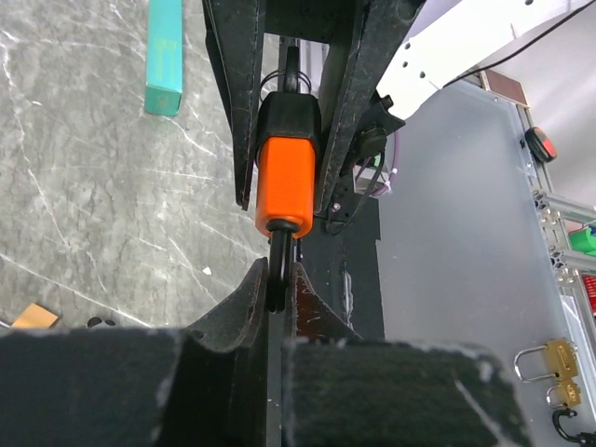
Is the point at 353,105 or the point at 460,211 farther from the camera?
the point at 460,211

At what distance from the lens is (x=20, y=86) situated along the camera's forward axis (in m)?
0.398

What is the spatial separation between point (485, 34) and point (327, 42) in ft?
0.847

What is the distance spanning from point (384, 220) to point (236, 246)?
22.5cm

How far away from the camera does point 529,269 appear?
0.627m

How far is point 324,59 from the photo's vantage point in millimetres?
608

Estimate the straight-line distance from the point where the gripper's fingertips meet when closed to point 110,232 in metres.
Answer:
0.298

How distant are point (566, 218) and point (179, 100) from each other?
755 mm

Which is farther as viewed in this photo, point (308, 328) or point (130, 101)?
point (130, 101)

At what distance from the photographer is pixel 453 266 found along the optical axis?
555mm

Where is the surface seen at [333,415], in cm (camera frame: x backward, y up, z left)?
(-3.0, -1.6, -0.3)

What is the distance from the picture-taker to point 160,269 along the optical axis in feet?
1.266

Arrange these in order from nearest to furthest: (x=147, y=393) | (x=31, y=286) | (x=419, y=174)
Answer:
(x=147, y=393) → (x=31, y=286) → (x=419, y=174)

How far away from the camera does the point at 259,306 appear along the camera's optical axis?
0.314 ft

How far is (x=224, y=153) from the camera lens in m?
0.471

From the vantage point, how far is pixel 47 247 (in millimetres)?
351

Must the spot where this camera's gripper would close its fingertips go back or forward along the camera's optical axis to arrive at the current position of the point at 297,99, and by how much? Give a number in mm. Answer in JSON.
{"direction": "back", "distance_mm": 27}

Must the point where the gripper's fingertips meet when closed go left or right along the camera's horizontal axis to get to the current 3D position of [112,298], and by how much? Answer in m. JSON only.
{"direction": "left", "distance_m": 0.176}

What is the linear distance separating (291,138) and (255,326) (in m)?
0.063

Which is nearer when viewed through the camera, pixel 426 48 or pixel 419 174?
pixel 426 48

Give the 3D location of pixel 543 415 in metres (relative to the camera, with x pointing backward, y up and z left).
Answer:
(-0.519, -0.273, -0.355)

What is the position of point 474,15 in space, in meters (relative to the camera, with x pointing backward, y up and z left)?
(-0.335, 0.196, -0.165)

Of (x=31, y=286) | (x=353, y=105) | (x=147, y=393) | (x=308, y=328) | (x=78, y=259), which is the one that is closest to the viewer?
(x=147, y=393)

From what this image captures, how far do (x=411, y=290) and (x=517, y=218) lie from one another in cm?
31.3

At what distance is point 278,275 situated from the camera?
0.115 meters

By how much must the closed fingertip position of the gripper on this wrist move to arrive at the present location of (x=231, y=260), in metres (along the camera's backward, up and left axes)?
(-0.272, -0.022, 0.070)

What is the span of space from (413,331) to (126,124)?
44.6 cm
